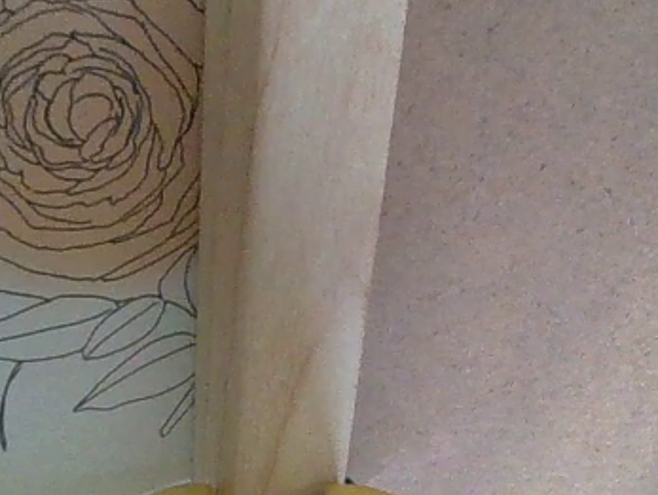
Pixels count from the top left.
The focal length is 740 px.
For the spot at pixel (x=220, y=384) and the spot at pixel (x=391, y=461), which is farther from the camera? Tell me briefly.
The farther one is the spot at pixel (x=391, y=461).
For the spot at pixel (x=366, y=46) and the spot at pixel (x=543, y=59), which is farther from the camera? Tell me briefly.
The farther one is the spot at pixel (x=543, y=59).
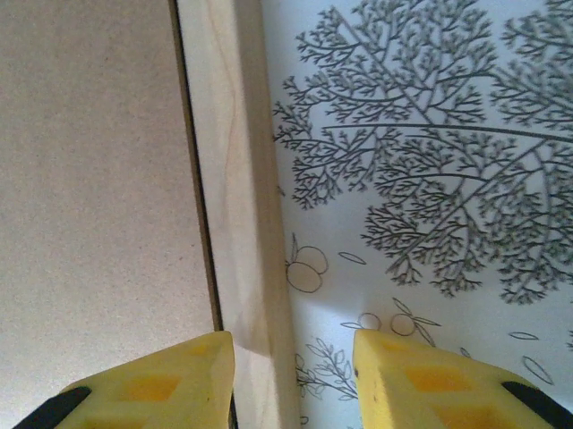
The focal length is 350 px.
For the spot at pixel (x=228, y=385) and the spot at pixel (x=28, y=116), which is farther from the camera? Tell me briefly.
The farther one is the spot at pixel (x=28, y=116).
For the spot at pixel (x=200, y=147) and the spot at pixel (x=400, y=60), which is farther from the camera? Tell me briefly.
The farther one is the spot at pixel (x=200, y=147).
